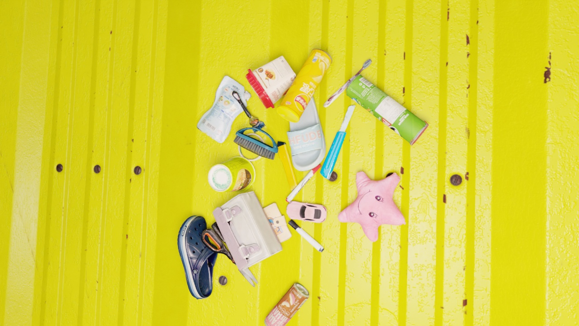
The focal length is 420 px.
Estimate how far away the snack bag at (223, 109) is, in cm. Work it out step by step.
Edges: (239, 83), (209, 136)
Physical size across the view ≈ 19.1 cm
Size in pixels = √((239 - 209)² + (136 - 83)²) = 61 px
Distance = focal length × physical size / size in pixels = 420 × 19.1 / 61 = 131.5 cm
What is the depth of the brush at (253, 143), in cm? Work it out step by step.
Edges: (236, 131), (277, 151)
Physical size across the view ≈ 13.5 cm
Size in pixels = √((277 - 236)² + (151 - 131)²) = 46 px
Distance = focal length × physical size / size in pixels = 420 × 13.5 / 46 = 123.3 cm
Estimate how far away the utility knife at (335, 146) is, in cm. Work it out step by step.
Edges: (352, 104), (324, 177)
Physical size across the view ≈ 22.3 cm
Size in pixels = √((352 - 324)² + (177 - 104)²) = 78 px
Distance = focal length × physical size / size in pixels = 420 × 22.3 / 78 = 120.1 cm
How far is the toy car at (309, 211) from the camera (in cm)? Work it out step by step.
Edges: (286, 209), (326, 214)
Physical size across the view ≈ 11.8 cm
Size in pixels = √((326 - 286)² + (214 - 209)²) = 40 px
Distance = focal length × physical size / size in pixels = 420 × 11.8 / 40 = 123.9 cm
